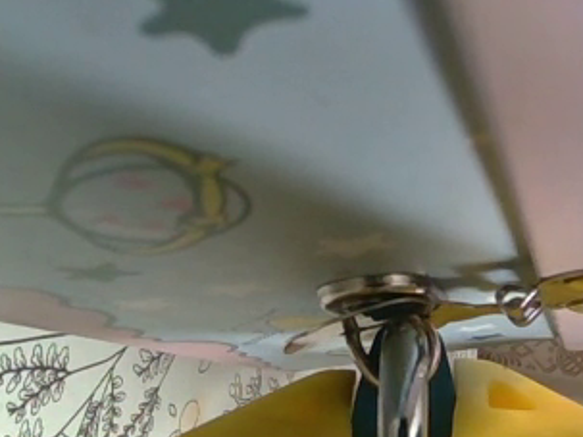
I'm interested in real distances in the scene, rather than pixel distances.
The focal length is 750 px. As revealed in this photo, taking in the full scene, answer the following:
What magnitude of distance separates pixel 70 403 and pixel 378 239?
4.23 inches

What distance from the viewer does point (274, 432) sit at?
79mm

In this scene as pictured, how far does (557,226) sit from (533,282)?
15 millimetres

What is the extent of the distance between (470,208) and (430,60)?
2.3 centimetres

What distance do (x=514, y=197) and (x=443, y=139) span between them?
0.040ft

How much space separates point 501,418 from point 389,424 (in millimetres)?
14

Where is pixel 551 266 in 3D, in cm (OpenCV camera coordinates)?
(2.8, 0.5, 7.8)

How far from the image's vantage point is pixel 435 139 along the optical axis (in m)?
0.05

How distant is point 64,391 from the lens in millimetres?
156

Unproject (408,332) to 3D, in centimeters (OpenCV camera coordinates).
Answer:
(1.2, 1.1, 7.7)

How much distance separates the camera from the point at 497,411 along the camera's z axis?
8.0cm

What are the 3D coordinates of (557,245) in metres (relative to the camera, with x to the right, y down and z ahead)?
(0.026, 0.003, 0.073)

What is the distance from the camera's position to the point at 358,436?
0.253 ft

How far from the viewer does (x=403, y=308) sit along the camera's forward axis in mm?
80

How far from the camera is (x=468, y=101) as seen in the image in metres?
0.05

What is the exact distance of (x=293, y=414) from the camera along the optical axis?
0.269ft

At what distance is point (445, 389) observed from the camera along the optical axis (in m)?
0.09
